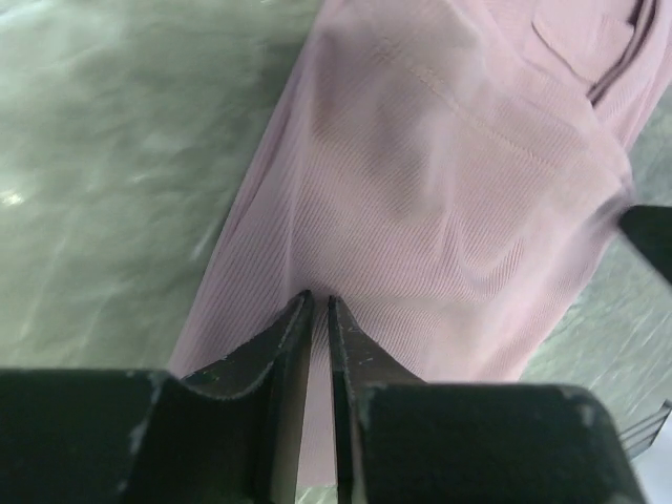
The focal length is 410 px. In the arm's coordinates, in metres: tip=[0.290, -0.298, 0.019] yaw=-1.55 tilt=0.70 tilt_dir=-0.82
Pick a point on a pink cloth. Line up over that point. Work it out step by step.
Pink cloth: pixel (437, 181)
Going straight down, the gripper lands at: (312, 298)
Offset right in the picture ≈ 0.051 m
Offset up in the picture ≈ 0.039 m
Picture right, in the arm's axes = (cos(yaw), sin(yaw)) = (cos(-1.55), sin(-1.55)) = (0.021, -1.000)
Picture up, in the arm's axes = (-sin(yaw), cos(yaw)) = (1.000, 0.021)
Move = offset right × picture right + offset up × picture up = 0.051 × (0.021, -1.000) + 0.039 × (1.000, 0.021) = (0.040, -0.050) m
Goal = tip + move = (0.290, -0.298) + (0.040, -0.050) = (0.330, -0.348) m
Length of the move = √(0.040² + (-0.050)²) = 0.064 m
Lined up before the move (within 0.02 m)? 0.064 ≥ 0.02, so no
